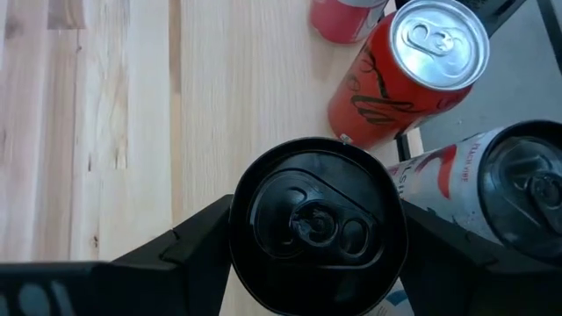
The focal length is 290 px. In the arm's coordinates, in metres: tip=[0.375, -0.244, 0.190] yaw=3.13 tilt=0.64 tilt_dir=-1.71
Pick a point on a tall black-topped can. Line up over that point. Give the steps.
Tall black-topped can: pixel (317, 223)
Going straight down, the gripper lands at: (311, 208)
Error right in the image ~ -0.003 m
Error up in the image ~ -0.007 m
Image right, in the arm's axes = (cos(yaw), sin(yaw)) = (cos(3.13), sin(3.13)) = (-1.000, 0.012)
Image up, in the arm's axes = (-sin(yaw), cos(yaw)) = (-0.012, -1.000)
Move = error right * image right + error up * image up = -0.003 * (-1.000, 0.012) + (-0.007) * (-0.012, -1.000) = (0.003, 0.007) m
New position = tip + move = (0.375, -0.244) + (0.003, 0.007) = (0.378, -0.237) m
Distance to move = sqrt(0.003**2 + 0.007**2) = 0.008 m
Lined up already (within 0.02 m)? 0.008 < 0.02, so yes
